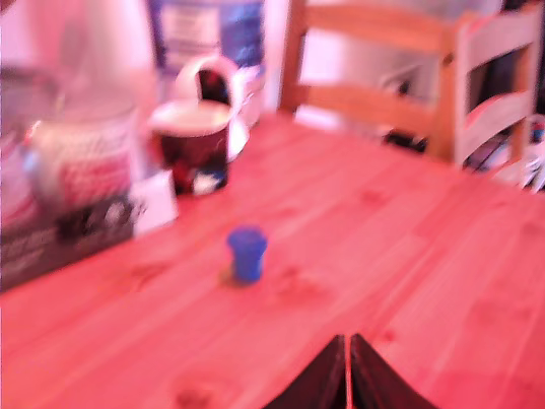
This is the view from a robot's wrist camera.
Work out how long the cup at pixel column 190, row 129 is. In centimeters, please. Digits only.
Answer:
11
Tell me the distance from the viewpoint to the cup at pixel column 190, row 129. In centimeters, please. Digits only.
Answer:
47
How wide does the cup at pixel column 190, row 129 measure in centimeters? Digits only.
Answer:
7
